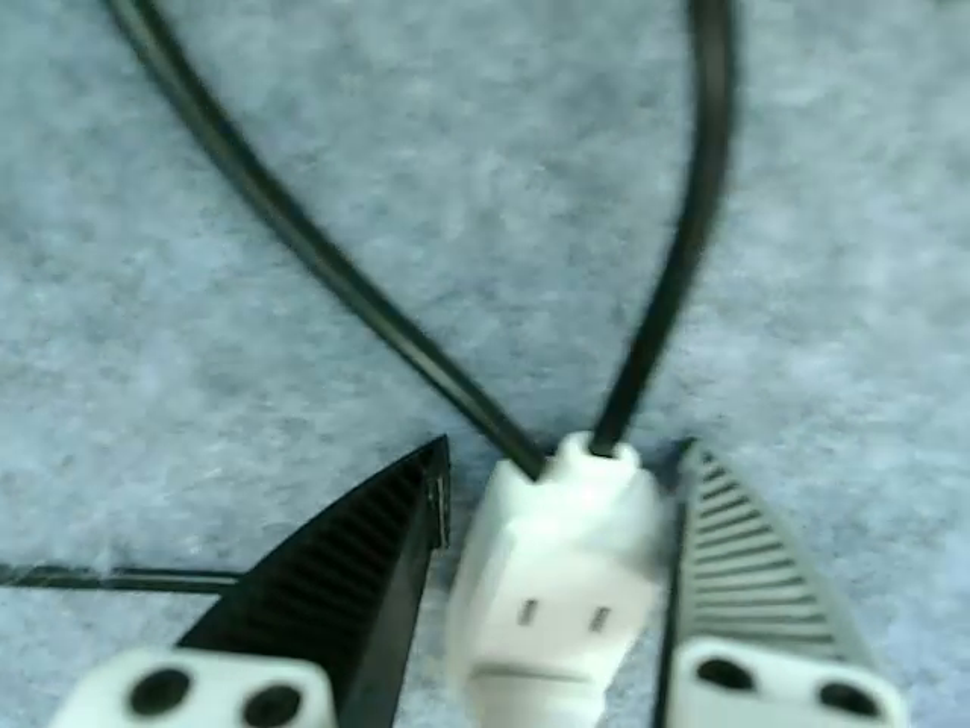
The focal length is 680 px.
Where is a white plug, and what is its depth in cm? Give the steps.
Location: (556, 584)
Edges: (463, 559), (650, 611)
Apparent span = √((650 − 463)² + (611 − 559)²) = 194 px
Real span ≈ 3.5 cm
Distance from the camera = focal length × real span ÷ apparent span = 680 × 3.5 ÷ 194 = 12.3 cm
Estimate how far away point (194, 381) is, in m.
0.123
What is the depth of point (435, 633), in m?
0.155
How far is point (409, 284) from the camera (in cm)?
11.1
